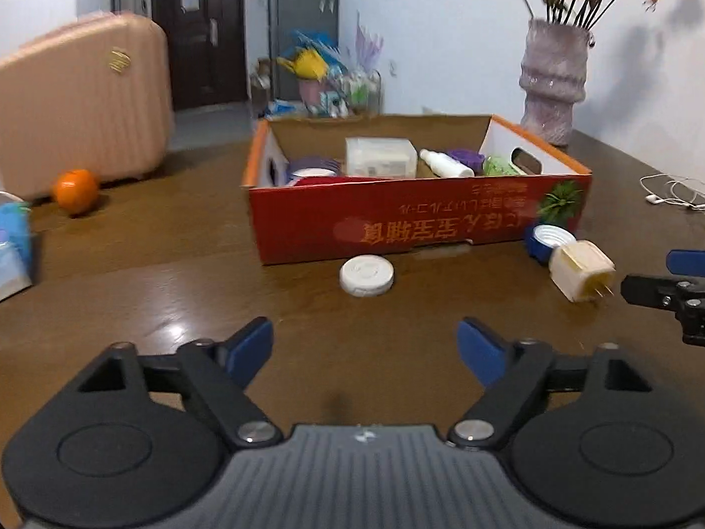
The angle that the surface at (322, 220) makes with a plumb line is 3°.
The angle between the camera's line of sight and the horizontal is 36°.
